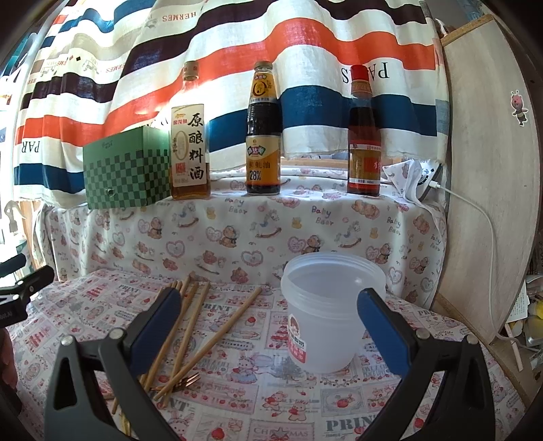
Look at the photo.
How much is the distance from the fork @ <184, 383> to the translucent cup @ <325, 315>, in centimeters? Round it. 15 cm
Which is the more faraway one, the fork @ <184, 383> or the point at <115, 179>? the point at <115, 179>
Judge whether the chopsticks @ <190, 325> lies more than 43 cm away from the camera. nope
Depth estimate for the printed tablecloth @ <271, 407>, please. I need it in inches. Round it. 5 in
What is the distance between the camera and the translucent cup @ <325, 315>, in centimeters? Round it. 14 cm
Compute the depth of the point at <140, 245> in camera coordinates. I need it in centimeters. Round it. 32 cm
